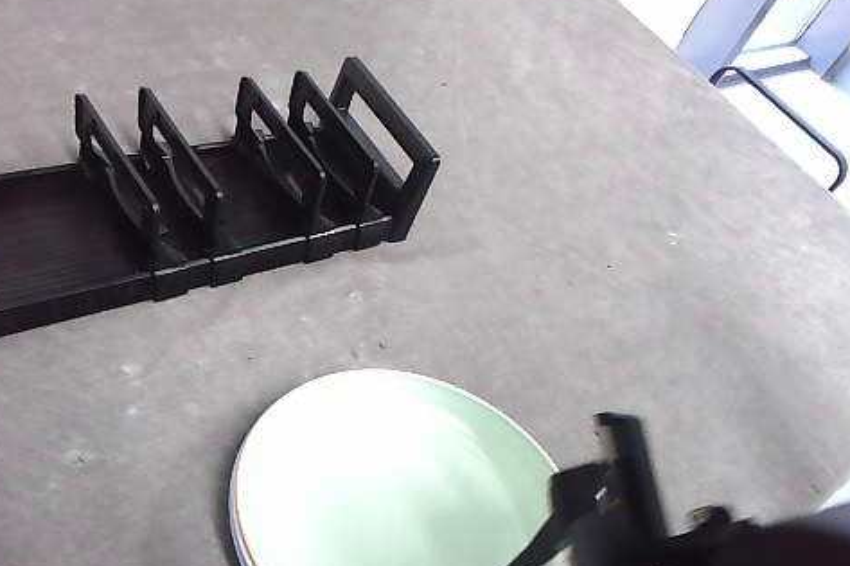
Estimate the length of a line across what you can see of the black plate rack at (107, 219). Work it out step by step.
Physical size: about 13.2 cm
Edges: (76, 97), (129, 303)
Apparent size = sqrt((129 - 76)^2 + (303 - 97)^2) = 213 px
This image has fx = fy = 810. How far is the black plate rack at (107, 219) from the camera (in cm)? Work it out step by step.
Depth = focal length * physical size / apparent size = 810 * 13.2 / 213 = 50.2 cm
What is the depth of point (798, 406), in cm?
66.9
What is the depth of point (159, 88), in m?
0.65
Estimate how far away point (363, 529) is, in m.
0.48
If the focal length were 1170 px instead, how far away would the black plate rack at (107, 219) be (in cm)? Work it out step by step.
Depth = focal length * physical size / apparent size = 1170 * 13.2 / 213 = 72.5 cm
